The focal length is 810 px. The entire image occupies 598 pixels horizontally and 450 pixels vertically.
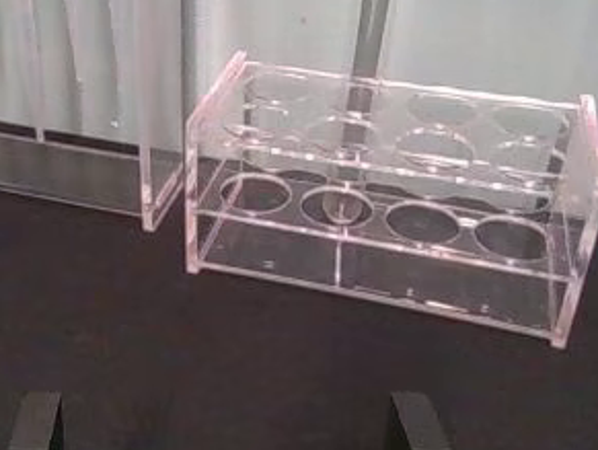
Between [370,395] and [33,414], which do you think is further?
[370,395]

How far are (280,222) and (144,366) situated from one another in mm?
99

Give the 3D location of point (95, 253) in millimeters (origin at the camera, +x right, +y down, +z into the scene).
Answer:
(-90, 13, 354)

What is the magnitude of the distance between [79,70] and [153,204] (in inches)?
3.88

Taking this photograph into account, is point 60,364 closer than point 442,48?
Yes

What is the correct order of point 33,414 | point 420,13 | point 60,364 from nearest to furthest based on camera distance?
point 33,414
point 60,364
point 420,13

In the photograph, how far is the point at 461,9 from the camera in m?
0.36

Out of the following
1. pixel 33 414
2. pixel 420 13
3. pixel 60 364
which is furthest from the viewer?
pixel 420 13

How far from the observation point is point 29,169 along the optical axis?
40.1cm

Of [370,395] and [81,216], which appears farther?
[81,216]

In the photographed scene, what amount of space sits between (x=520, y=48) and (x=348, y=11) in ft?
0.25

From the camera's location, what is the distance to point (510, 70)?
371 mm

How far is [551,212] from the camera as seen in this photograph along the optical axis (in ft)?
1.26

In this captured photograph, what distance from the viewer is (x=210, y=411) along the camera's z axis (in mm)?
288

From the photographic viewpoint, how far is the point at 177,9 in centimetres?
38.6

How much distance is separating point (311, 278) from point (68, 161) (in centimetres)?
14.9

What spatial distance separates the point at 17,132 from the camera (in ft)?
1.44

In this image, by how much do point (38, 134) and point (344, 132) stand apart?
169 millimetres

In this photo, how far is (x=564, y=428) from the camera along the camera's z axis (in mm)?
297

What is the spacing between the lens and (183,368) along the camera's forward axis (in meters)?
0.30

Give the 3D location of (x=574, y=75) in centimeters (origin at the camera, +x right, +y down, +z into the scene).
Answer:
(11.9, -6.6, 36.6)

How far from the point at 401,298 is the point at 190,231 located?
9.2 centimetres

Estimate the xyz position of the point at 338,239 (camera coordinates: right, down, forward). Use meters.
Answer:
(0.016, 0.006, 0.367)
